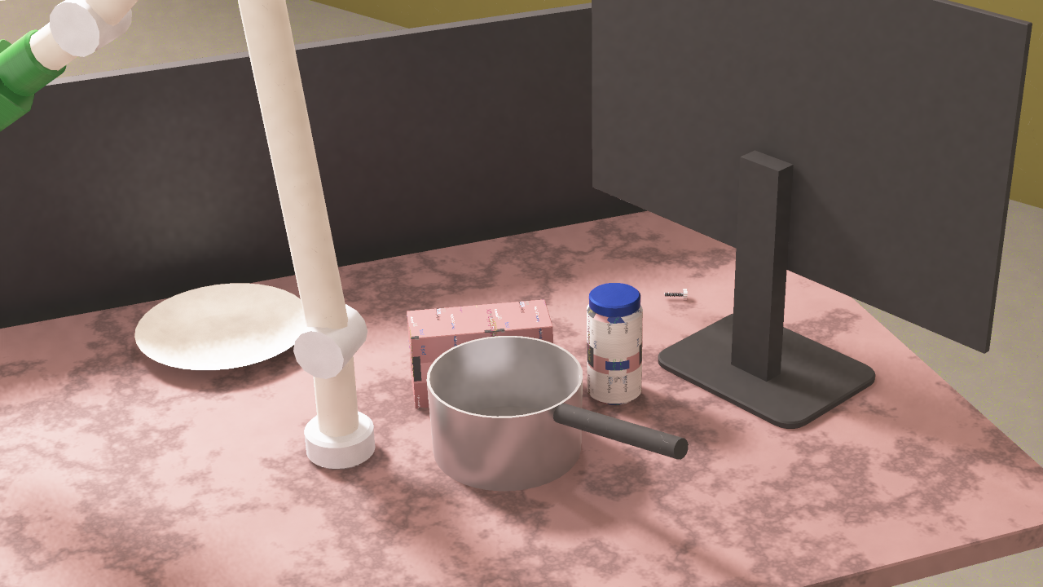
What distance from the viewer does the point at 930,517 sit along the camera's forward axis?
1.703 m

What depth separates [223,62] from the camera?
207.1 cm

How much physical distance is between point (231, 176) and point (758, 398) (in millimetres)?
750

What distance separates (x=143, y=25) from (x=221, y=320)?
3.749 meters

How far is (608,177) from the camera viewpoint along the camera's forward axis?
2049 millimetres

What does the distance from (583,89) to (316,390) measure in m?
0.690

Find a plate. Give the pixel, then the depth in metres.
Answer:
(221, 326), 2.080 metres

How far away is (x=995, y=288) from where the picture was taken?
166.7cm

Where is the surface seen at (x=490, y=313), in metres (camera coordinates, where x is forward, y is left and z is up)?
(1.908, 0.036, -0.023)

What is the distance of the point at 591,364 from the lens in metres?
1.889

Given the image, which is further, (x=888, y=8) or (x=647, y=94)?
(x=647, y=94)

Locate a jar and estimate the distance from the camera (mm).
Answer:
(614, 343), 1858 mm

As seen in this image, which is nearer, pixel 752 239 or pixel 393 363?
pixel 752 239

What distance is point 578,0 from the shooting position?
4.974 metres

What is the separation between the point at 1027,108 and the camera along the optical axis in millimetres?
4131

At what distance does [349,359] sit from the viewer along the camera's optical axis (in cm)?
175.3

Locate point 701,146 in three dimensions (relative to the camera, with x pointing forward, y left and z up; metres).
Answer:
(1.906, -0.209, 0.171)

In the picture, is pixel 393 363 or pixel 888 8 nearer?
pixel 888 8

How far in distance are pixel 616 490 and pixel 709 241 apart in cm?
59.9
